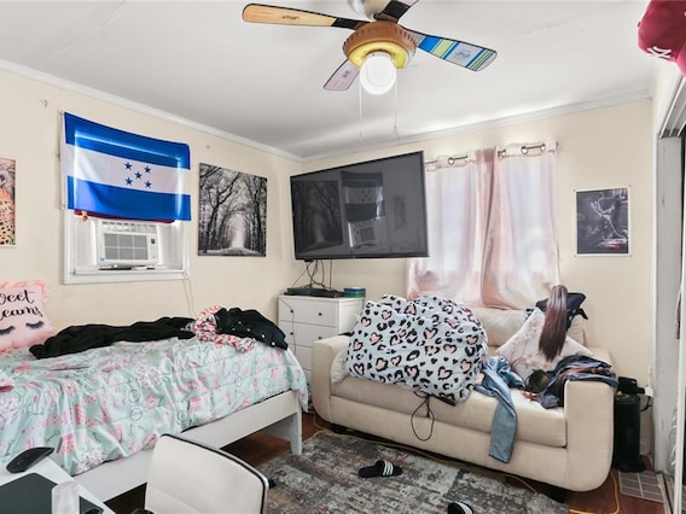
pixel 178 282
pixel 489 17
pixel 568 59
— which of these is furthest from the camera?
pixel 178 282

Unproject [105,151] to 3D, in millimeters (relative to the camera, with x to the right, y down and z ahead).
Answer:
(-1611, -717, 2888)

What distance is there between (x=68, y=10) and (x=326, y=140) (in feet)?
7.78

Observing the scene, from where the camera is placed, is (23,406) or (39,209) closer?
(23,406)

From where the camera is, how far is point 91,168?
281 cm

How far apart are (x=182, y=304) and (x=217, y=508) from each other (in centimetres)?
253

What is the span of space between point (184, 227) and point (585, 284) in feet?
9.99

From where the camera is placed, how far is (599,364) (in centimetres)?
241

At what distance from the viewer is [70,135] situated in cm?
271

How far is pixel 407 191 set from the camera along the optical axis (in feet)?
10.6

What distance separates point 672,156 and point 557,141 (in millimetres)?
811

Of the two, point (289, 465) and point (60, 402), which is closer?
point (60, 402)

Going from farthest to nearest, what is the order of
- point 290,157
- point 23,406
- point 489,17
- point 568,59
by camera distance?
point 290,157 > point 568,59 > point 489,17 > point 23,406

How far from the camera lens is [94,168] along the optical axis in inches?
111

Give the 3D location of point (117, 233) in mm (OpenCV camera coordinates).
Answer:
(-1581, -165, 2989)

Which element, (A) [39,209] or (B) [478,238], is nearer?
(A) [39,209]

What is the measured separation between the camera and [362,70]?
188cm

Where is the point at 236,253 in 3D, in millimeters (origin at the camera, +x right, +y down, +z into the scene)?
(-962, -27, 3858)

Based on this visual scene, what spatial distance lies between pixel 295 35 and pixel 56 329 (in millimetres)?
2222

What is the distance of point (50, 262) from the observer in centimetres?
264

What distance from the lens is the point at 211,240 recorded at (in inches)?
143

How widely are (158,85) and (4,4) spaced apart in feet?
3.01

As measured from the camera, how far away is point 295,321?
4.05 metres
